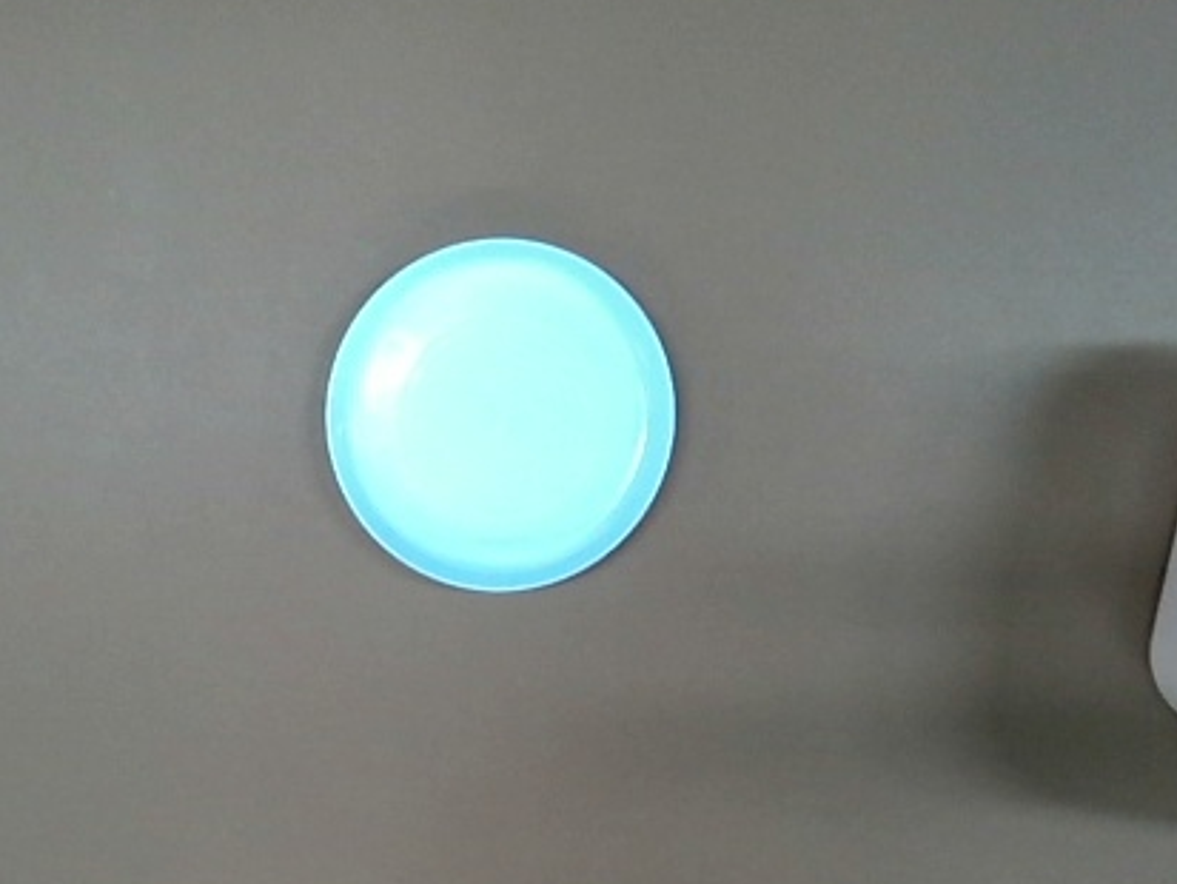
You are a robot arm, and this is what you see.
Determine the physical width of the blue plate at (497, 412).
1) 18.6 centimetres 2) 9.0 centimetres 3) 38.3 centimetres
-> 1)
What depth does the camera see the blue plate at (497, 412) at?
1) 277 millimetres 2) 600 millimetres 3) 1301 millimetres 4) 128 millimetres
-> 2)
